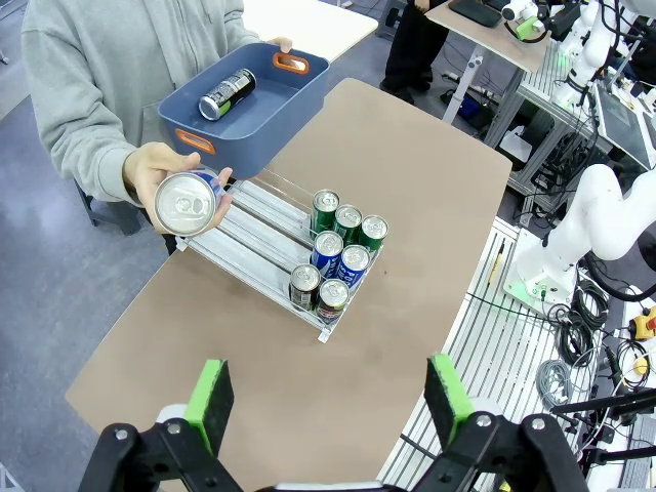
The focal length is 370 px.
Which has the lower depth value, pixel (590,306) or the dispenser at (261,241)?
Answer:
the dispenser at (261,241)
What's the depth to pixel (314,139) in cm?
Answer:
approx. 95.7 centimeters
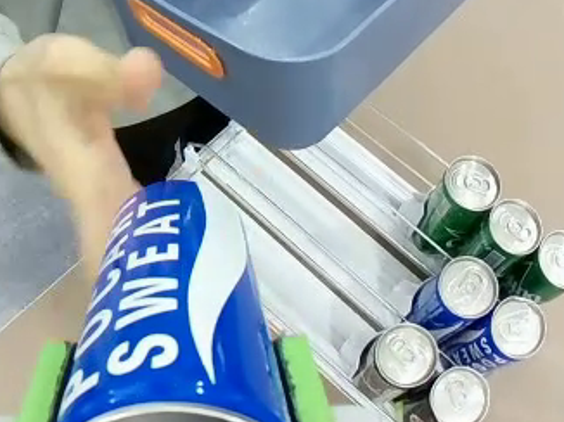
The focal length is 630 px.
Which has the lower depth value, pixel (54,217) or pixel (294,417)?
Answer:
pixel (294,417)
What's the depth to the blue can at (175,310) in cm?
Answer:
approx. 12.4 centimeters
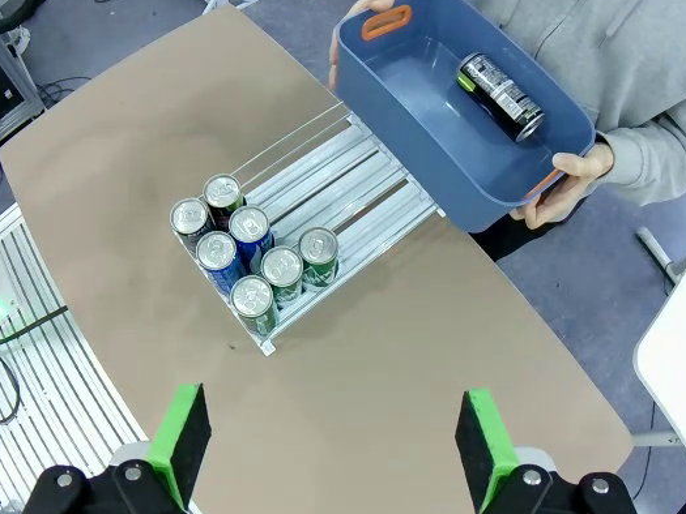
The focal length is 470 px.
Which has the lower depth value, pixel (476,210) or the dispenser at (352,183)?
Answer:
pixel (476,210)
What's the depth to pixel (345,235) in cm?
Answer:
approx. 73.9 centimeters
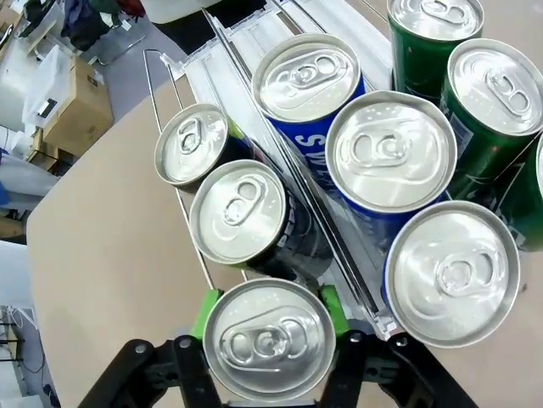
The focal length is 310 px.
Which has the lower depth value, the black Pepsi can at (270,342) or pixel (343,87)?
Answer:
the black Pepsi can at (270,342)
What's the depth to pixel (388,268) in cm?
Answer:
approx. 9.8 centimeters
